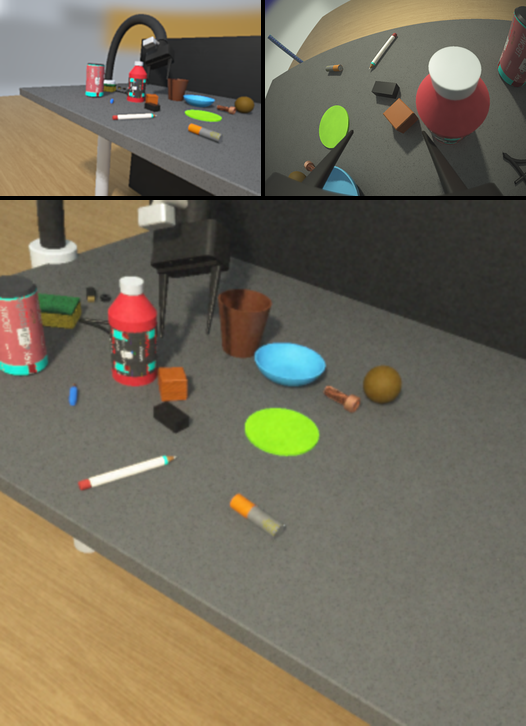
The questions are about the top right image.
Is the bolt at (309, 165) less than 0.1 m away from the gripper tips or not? Nope
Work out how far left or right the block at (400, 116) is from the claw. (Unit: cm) Roughly 1.6 cm right.
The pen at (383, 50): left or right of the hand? Hmm, left.
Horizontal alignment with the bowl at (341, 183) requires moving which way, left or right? Looks like left.
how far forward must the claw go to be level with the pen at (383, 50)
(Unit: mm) 188 mm in the pointing direction.
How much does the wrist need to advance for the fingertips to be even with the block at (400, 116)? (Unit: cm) 4.8 cm from the fingertips.
